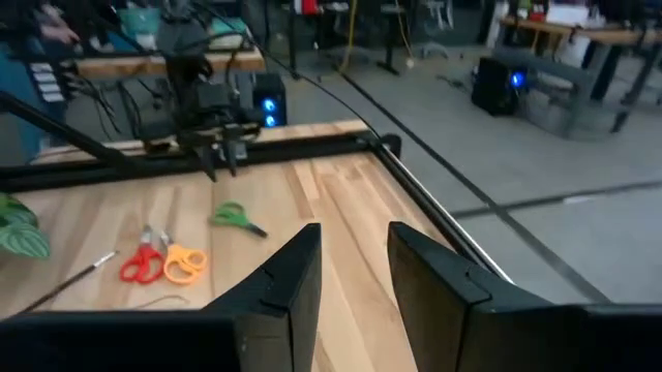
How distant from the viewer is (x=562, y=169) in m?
2.49

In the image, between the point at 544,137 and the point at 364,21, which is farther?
the point at 364,21

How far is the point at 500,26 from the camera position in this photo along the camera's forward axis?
11.193ft

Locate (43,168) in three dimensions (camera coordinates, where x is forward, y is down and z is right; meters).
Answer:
(0.650, -0.029, -0.556)

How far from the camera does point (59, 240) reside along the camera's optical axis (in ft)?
1.66

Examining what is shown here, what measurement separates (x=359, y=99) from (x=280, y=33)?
1835mm

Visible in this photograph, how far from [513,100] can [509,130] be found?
1.477 ft

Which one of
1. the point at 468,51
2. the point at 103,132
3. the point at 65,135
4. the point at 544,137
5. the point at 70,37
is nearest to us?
the point at 65,135

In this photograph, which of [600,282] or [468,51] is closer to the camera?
[600,282]

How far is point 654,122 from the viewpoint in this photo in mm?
3305

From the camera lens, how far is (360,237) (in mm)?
527

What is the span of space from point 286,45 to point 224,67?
3.58 m

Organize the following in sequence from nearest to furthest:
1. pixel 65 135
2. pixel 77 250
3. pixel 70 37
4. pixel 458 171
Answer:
1. pixel 77 250
2. pixel 65 135
3. pixel 70 37
4. pixel 458 171

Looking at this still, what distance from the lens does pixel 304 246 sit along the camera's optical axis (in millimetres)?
85

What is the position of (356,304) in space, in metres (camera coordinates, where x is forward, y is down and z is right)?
(0.421, 0.151, 0.035)

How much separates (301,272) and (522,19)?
4.02 m

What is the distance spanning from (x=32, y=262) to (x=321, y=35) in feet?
16.34

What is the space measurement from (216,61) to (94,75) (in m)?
0.53

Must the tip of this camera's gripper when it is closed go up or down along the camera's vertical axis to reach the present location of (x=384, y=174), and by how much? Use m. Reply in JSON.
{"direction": "up", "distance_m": 0.039}

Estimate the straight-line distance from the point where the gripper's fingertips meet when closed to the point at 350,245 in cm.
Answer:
40.8

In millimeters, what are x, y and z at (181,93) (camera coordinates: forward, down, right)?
(509, -137, -223)

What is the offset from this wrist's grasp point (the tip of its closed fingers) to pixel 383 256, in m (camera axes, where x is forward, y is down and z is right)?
(0.383, 0.088, 0.069)

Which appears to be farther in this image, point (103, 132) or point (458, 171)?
point (458, 171)

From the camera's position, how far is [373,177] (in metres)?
0.68

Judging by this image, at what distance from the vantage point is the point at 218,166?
2.274ft

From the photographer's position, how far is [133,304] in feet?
1.36

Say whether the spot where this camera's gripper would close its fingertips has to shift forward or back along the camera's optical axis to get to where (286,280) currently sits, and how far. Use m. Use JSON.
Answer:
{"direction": "back", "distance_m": 0.041}
